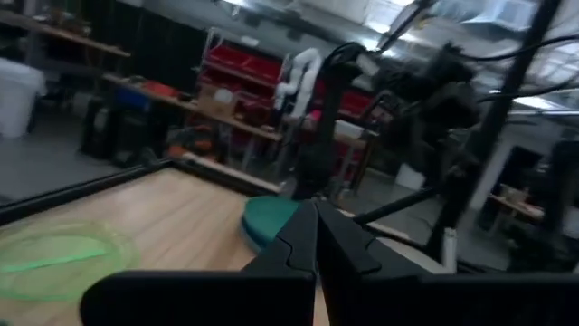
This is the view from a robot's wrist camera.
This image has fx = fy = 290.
tip-to-lime green plate located at [56, 260] offset	27.2 cm left; 15.3 cm down; 16.9 cm forward
